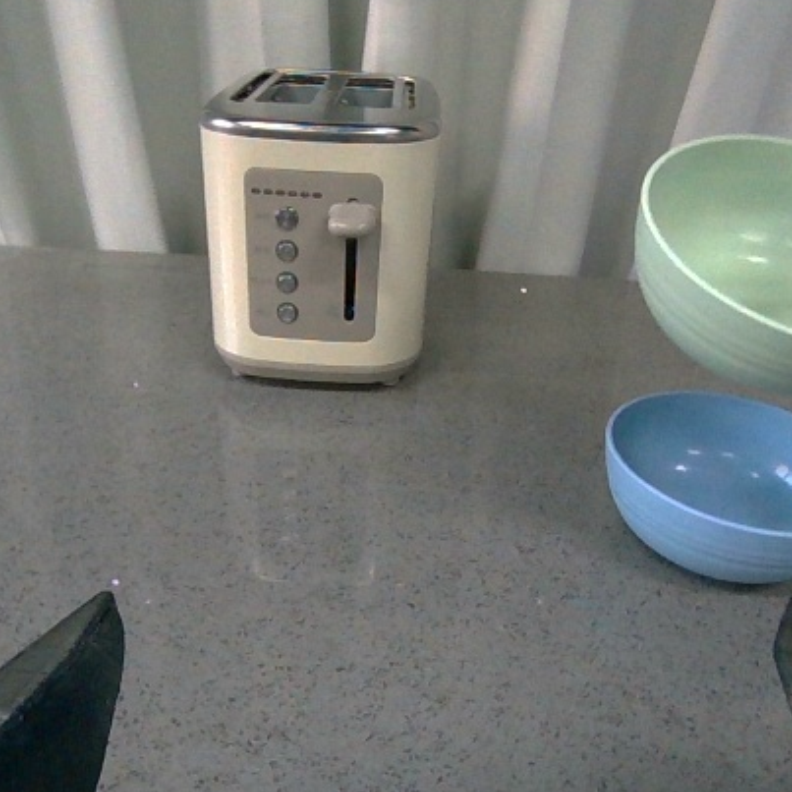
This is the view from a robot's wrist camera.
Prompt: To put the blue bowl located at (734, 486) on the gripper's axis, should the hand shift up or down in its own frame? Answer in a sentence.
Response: In gripper coordinates, the vertical direction toward the blue bowl located at (734, 486) is down.

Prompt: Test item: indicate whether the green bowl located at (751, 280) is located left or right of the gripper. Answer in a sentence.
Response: To grasp the green bowl located at (751, 280), the jaws have to slide right.

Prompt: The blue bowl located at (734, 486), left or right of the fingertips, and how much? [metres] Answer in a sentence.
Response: The sideways correction needed to align the end effector with the blue bowl located at (734, 486) is 0.203 metres right.

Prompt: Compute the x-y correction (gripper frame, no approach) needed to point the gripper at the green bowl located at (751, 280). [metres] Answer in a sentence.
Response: In the gripper's own frame, pointing the fingers straight at the green bowl located at (751, 280) calls for a shift of 0.180 metres right and 0.047 metres down.

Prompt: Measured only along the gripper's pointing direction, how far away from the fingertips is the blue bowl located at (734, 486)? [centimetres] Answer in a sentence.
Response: The approach depth from the fingertips to the blue bowl located at (734, 486) is about 30.6 centimetres.

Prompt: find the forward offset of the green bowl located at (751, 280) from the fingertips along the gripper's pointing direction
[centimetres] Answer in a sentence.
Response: The approach-axis offset between the TCP and the green bowl located at (751, 280) is 29.8 centimetres.

